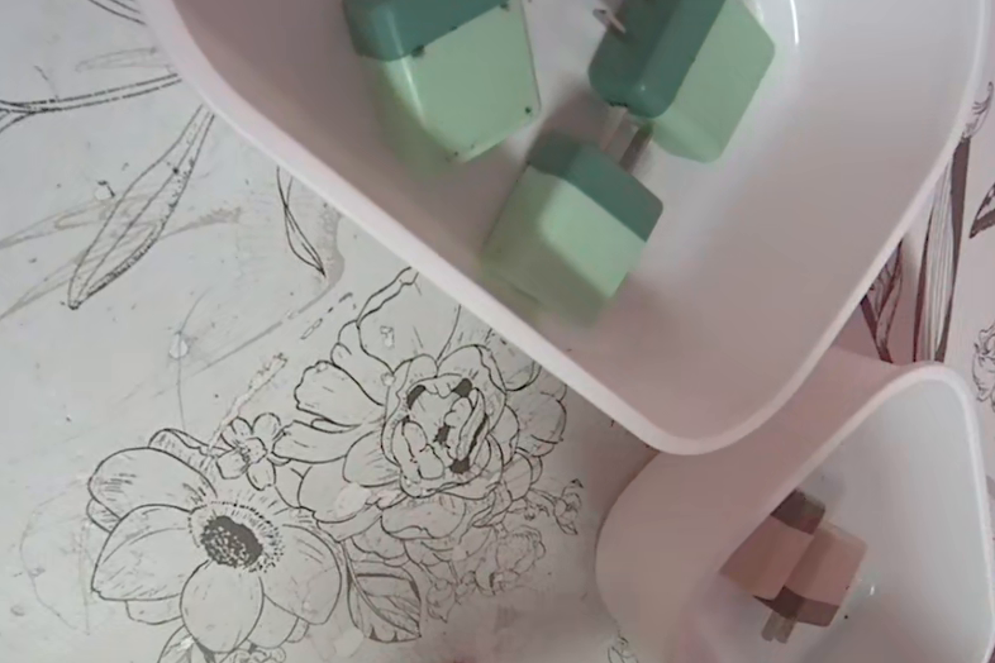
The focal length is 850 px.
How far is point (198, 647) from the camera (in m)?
0.29
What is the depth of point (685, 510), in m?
0.32
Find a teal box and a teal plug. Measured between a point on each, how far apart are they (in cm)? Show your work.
Teal box: at (682, 67), depth ≈ 25.5 cm
Teal plug: at (438, 14), depth ≈ 21.5 cm
Difference in the image plane ≈ 7.3 cm
Depth difference = 25.5 - 21.5 = 4.0 cm
Total distance = √(difference in the image plane² + depth difference²) = √(7.3² + 4.0²) = 8.3 cm
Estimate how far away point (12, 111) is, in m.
0.20
